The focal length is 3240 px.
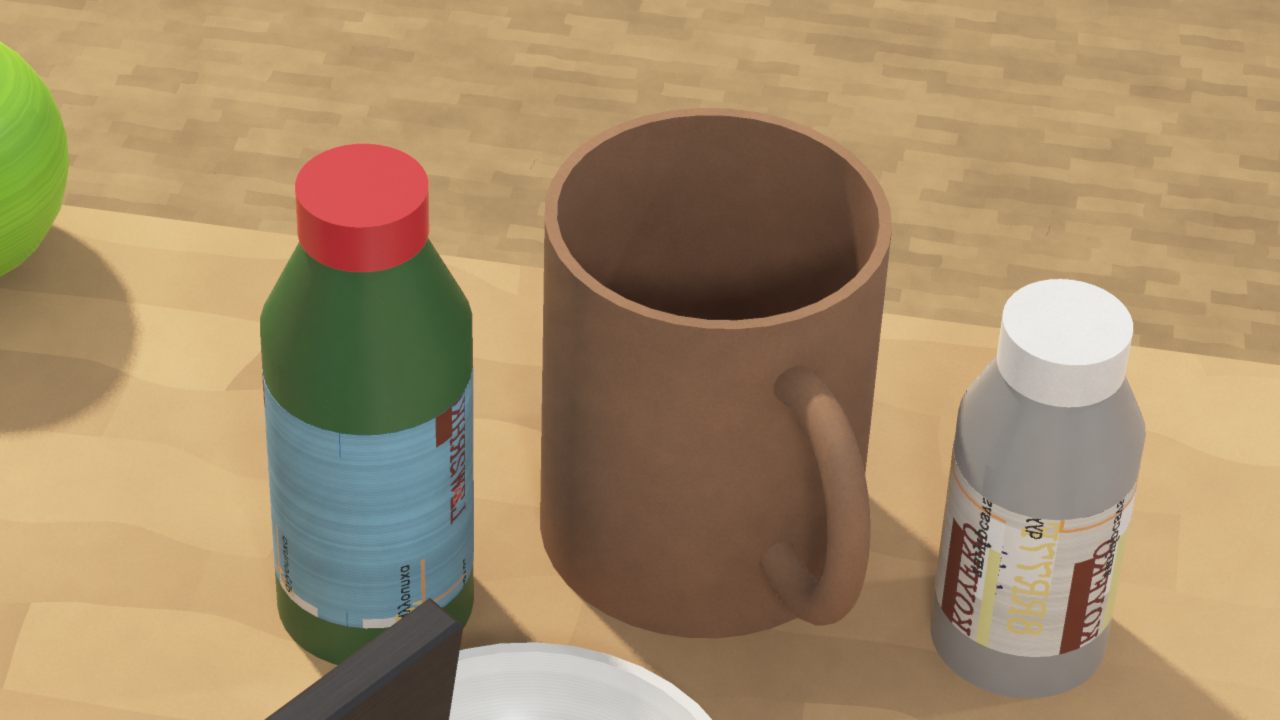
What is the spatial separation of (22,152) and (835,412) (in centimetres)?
25.1

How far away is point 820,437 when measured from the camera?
2.430 ft

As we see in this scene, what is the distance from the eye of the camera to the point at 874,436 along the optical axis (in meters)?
0.867

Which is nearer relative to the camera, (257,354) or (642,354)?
(642,354)

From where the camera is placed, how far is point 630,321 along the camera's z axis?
0.747 m

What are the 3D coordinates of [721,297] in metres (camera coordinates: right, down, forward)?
(0.021, -0.016, 0.840)

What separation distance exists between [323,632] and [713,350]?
12.6 centimetres

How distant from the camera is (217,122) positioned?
2.290 m

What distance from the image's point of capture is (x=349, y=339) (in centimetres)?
73.3

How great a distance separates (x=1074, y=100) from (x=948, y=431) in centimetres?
150.3

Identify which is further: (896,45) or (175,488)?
(896,45)

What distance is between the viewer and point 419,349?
73.8 centimetres

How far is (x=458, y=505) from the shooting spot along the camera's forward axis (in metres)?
0.778

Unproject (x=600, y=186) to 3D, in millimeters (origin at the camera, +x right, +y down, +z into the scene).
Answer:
(-10, -43, 800)

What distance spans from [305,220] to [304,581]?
10.5 cm

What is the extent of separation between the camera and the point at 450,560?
78.7 cm
